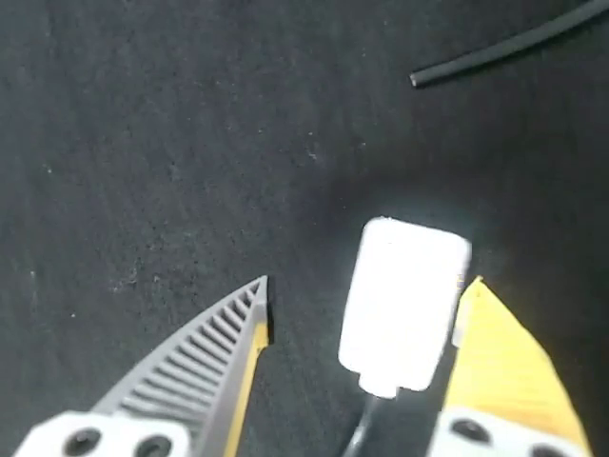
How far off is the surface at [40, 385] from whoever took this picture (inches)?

6.9 inches.

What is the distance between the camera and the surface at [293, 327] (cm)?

15.6 centimeters.

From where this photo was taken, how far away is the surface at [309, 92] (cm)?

14.7 centimeters.

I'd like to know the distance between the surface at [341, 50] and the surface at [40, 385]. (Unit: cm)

17.2 centimeters.

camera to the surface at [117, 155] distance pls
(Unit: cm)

15.9 centimeters.

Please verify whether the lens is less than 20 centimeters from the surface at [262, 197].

Yes.

